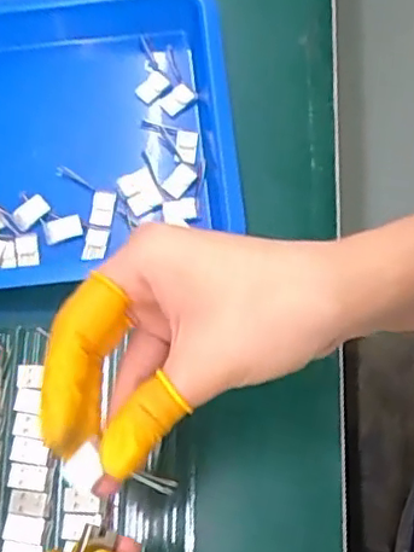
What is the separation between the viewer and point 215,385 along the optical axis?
0.246 meters

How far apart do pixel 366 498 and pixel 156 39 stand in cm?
35.2

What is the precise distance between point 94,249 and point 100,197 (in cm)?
2.9

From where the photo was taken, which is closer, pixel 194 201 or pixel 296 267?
pixel 296 267

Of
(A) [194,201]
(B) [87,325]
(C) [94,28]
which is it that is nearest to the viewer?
(B) [87,325]

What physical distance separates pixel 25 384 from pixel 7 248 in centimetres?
7.6

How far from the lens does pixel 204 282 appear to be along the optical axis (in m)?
0.242

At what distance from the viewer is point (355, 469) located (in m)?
0.503

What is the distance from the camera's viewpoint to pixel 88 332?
243 mm

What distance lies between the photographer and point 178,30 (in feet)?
1.386

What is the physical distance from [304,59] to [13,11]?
16.8 cm

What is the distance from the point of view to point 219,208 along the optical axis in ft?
1.212

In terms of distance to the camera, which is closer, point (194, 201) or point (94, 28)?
point (194, 201)

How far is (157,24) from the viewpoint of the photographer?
0.421 meters

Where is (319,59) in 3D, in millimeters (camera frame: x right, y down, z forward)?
(65, -124, 422)

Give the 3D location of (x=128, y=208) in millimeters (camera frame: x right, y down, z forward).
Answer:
(-43, -35, 382)

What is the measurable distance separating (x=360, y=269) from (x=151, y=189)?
0.167 m

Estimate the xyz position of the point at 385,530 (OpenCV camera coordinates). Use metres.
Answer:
(0.140, 0.200, 0.518)

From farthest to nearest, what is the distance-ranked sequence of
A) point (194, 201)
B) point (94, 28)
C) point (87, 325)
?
point (94, 28), point (194, 201), point (87, 325)

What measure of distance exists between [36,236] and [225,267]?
0.164 m

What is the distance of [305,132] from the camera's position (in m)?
0.401

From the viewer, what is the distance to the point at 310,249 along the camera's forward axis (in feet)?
0.849
